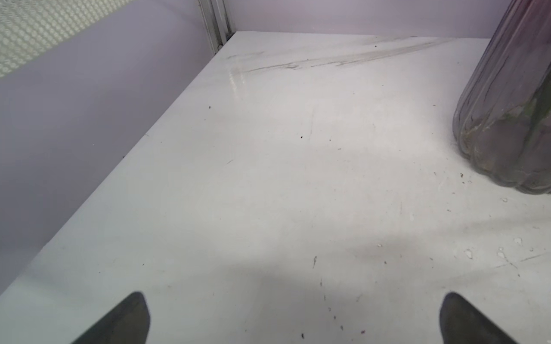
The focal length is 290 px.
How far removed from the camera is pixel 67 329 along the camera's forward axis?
0.201m

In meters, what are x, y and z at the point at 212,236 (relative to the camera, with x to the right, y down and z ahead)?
(-0.046, 0.044, 0.225)

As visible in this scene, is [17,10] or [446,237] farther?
[446,237]

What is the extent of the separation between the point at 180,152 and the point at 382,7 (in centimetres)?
31.8

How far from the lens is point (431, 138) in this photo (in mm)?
249

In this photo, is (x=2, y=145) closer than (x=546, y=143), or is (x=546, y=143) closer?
(x=546, y=143)

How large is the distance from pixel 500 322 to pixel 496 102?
0.420ft

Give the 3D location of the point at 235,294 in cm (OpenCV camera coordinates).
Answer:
(-2.4, 7.2, 19.5)

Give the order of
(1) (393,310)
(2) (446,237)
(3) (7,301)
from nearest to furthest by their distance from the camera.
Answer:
1. (1) (393,310)
2. (2) (446,237)
3. (3) (7,301)

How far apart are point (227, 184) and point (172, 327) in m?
0.104

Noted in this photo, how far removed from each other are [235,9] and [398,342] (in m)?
0.453

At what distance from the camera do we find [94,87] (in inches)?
11.55

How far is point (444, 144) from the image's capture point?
9.53 inches

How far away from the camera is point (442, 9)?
0.349 metres

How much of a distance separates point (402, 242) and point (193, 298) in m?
0.142

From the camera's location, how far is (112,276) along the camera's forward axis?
219 millimetres

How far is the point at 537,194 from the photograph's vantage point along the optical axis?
0.196 meters

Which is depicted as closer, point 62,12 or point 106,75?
point 62,12

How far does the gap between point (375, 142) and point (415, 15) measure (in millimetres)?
226

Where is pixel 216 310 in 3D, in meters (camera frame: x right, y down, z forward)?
(-0.035, 0.079, 0.190)

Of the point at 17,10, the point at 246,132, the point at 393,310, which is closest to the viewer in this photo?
the point at 17,10

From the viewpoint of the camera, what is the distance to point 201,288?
7.93 inches

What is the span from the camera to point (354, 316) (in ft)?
0.568
